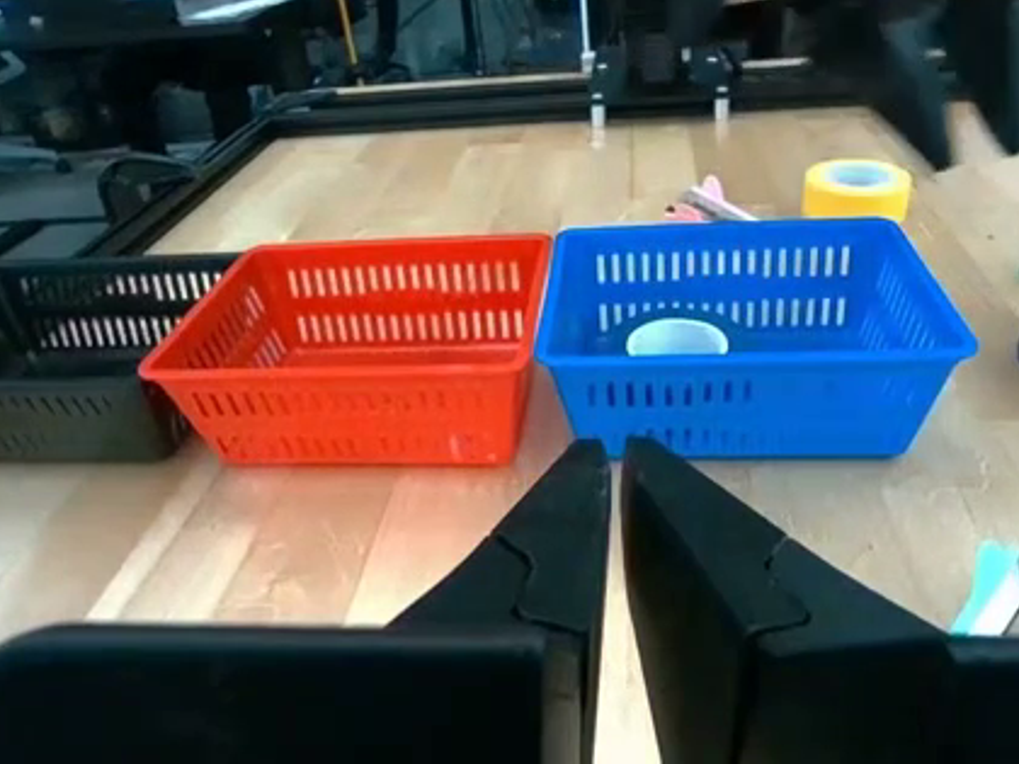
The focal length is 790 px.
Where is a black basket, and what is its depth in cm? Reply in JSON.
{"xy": [25, 326], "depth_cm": 42.3}
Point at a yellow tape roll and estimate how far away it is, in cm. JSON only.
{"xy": [855, 190], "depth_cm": 44.6}
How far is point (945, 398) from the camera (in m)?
0.337
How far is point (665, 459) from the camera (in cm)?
9.7
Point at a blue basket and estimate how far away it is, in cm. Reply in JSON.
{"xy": [816, 289], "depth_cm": 37.3}
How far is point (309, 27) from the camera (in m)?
2.349
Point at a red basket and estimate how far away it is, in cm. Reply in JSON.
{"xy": [360, 398], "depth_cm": 29.7}
